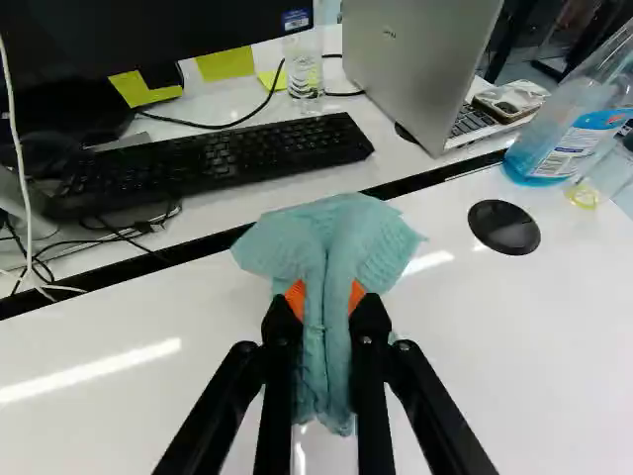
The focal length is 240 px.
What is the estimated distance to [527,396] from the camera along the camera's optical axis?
21.6 centimetres

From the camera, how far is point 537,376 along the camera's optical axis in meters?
0.22

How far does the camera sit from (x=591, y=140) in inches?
10.83

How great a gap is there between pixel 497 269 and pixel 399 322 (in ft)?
0.46

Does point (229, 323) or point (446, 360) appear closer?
point (446, 360)

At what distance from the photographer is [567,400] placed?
0.698ft

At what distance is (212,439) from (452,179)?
1.312 ft

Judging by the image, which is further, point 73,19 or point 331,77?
point 331,77

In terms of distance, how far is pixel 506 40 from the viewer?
5.407ft

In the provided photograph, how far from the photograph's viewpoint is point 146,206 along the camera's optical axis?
0.31 meters

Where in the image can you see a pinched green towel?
(341,242)

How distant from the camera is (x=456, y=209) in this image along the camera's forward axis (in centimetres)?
33.0

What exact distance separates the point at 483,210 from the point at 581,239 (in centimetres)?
12.7

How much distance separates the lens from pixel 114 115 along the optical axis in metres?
0.40

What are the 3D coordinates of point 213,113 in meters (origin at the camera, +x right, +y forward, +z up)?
(-0.212, 0.444, 0.252)

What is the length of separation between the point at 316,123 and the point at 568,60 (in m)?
3.24

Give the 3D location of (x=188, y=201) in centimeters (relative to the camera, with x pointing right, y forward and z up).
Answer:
(-19.4, 33.4, 6.4)

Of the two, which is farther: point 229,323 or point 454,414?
point 229,323
